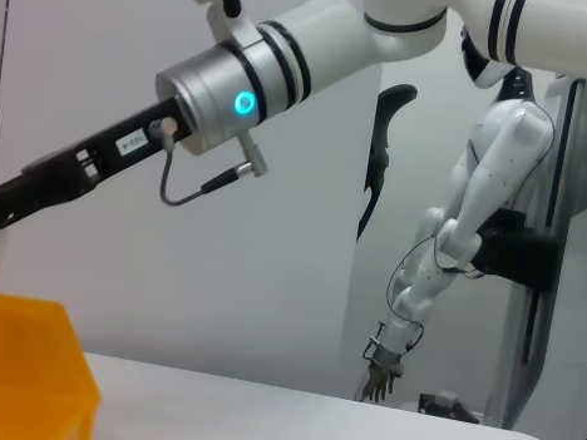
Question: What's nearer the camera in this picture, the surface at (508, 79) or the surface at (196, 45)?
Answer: the surface at (196, 45)

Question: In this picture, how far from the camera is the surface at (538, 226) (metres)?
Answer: 1.953 metres

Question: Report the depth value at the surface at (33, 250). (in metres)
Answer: 0.818 metres

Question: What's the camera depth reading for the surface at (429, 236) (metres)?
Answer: 2.087 metres

